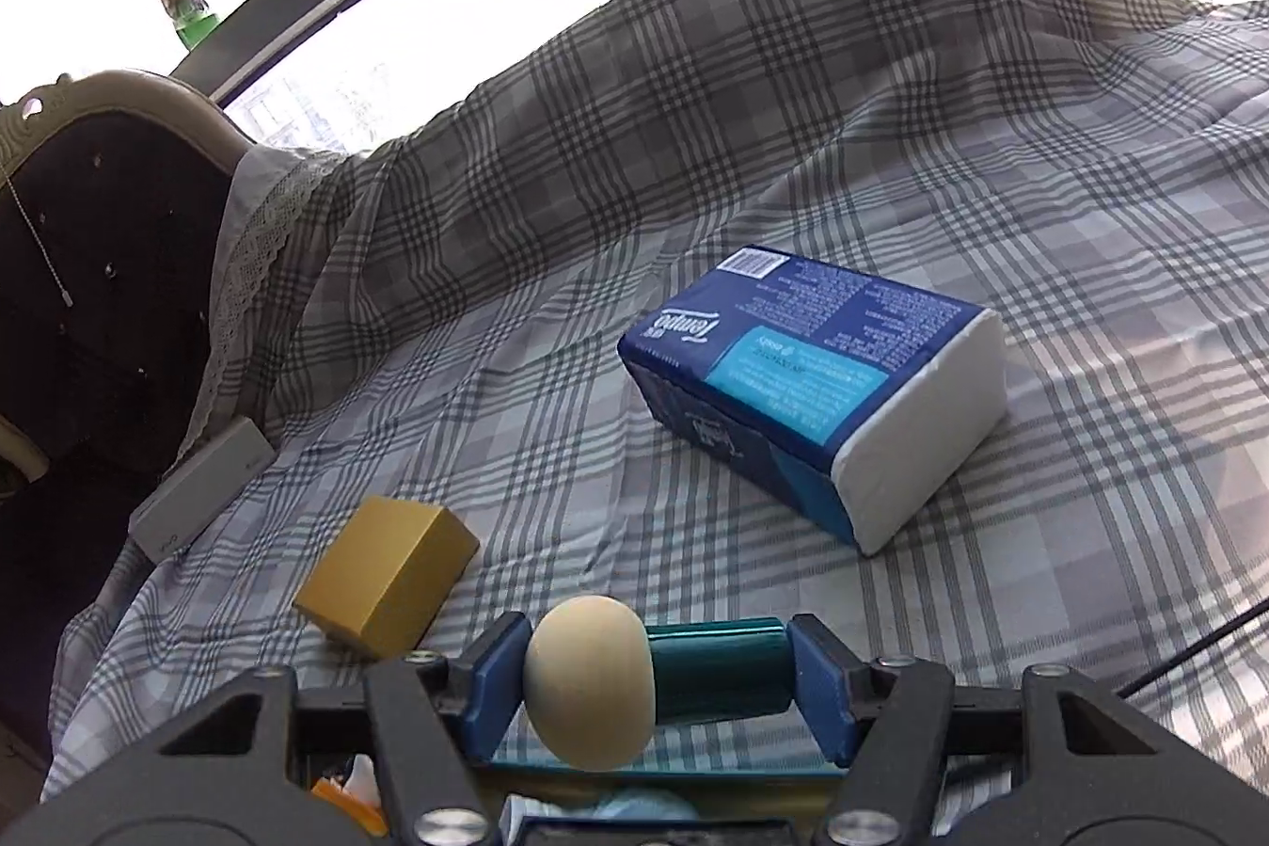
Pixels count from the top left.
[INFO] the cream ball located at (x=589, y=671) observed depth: 12 cm
